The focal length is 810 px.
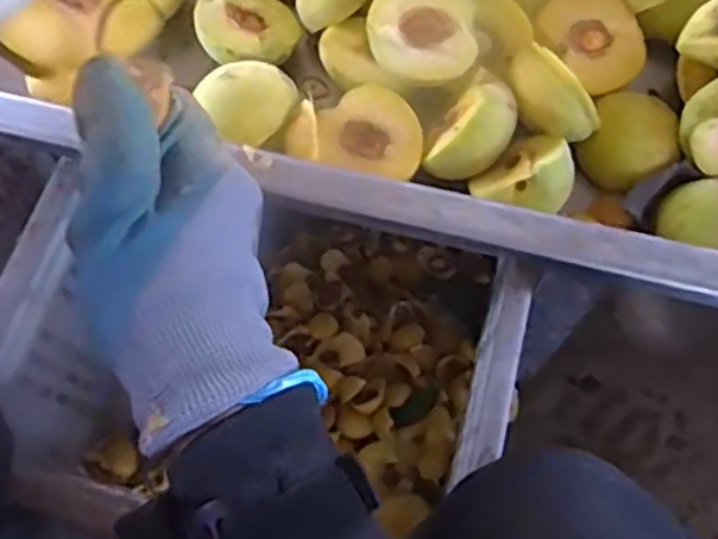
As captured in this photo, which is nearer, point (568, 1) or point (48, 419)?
point (568, 1)

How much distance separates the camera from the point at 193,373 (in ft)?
0.940

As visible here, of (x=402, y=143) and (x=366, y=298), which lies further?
(x=366, y=298)

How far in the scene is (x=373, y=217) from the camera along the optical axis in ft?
1.247

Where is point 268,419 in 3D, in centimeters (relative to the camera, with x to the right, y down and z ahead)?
(-3.2, 5.1, 28.7)

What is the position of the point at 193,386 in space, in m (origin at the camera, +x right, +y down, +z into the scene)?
(-0.057, 0.040, 0.286)

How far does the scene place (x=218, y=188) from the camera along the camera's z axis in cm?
30.0

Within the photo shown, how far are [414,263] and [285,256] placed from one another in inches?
5.33

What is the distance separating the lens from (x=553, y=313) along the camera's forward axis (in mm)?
575

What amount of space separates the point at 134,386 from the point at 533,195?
0.687ft

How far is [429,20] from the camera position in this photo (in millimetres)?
409

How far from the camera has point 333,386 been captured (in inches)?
28.97

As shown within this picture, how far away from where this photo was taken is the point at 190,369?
0.287 meters

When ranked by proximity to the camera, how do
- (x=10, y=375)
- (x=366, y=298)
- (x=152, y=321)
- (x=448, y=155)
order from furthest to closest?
(x=366, y=298)
(x=10, y=375)
(x=448, y=155)
(x=152, y=321)

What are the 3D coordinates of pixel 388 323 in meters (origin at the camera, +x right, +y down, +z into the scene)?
(0.027, 0.049, 0.767)

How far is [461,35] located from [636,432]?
1.736 feet

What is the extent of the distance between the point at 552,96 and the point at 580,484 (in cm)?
18.6

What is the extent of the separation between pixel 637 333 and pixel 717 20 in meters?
0.490

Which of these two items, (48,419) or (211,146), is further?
(48,419)

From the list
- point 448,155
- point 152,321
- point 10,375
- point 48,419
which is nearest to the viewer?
point 152,321

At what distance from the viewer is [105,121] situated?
0.283 meters

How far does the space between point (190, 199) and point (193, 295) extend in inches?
1.38

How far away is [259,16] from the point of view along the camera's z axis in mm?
450
